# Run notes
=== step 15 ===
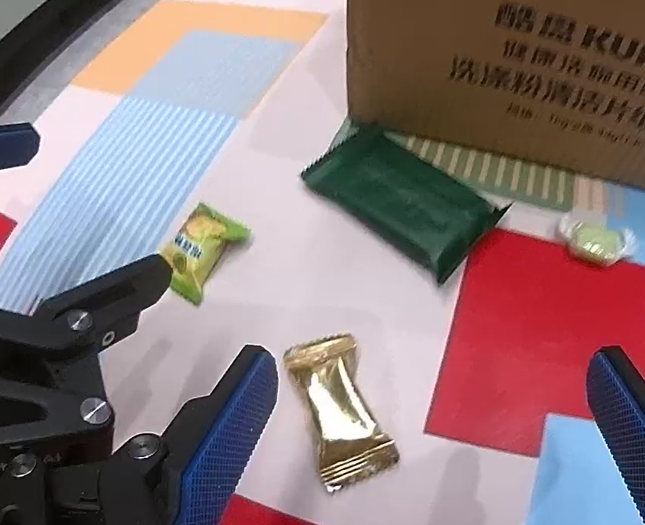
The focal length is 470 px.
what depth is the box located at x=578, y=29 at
15 centimetres
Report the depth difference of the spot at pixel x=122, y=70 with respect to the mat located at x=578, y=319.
13 centimetres
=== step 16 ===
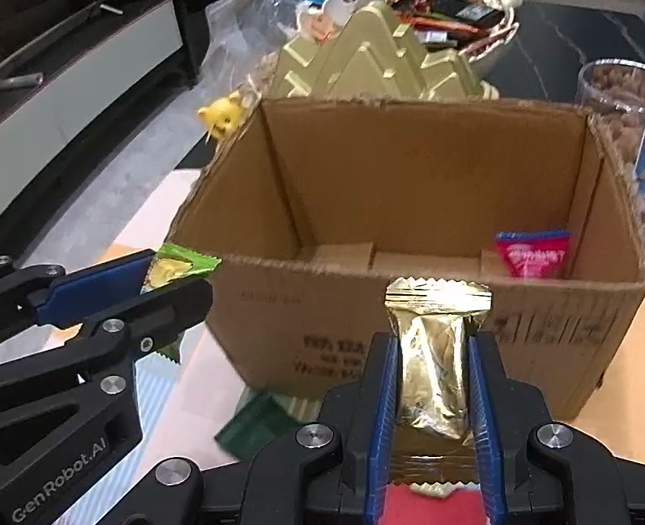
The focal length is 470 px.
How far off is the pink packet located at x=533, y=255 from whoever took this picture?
31 centimetres
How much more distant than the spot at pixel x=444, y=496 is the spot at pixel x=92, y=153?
126 centimetres
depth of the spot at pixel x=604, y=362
20 centimetres
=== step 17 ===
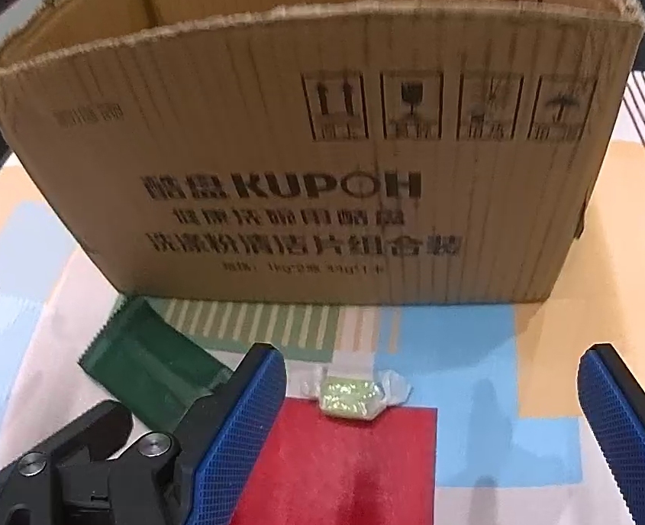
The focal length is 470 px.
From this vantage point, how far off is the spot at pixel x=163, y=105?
14 centimetres
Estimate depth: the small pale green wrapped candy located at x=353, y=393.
19 centimetres
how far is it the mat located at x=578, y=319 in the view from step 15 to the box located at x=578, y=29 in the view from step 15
13 centimetres
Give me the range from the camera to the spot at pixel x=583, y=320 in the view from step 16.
18 centimetres
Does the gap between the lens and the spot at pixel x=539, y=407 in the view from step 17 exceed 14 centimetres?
Yes
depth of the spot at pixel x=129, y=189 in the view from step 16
135 centimetres
